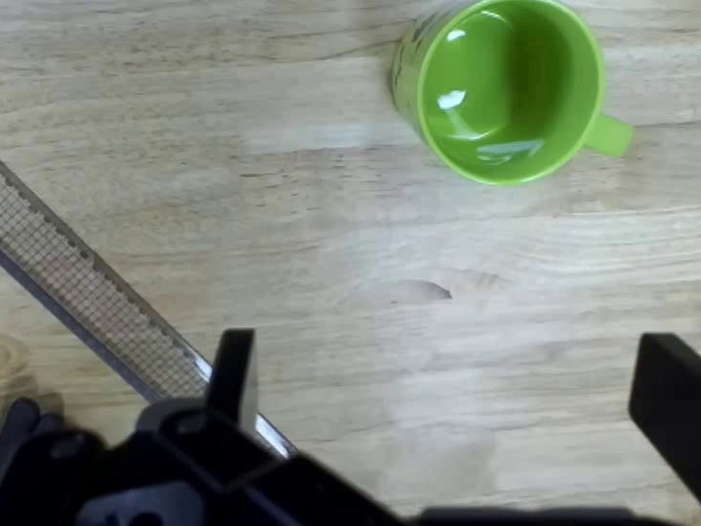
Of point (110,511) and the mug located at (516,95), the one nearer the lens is point (110,511).
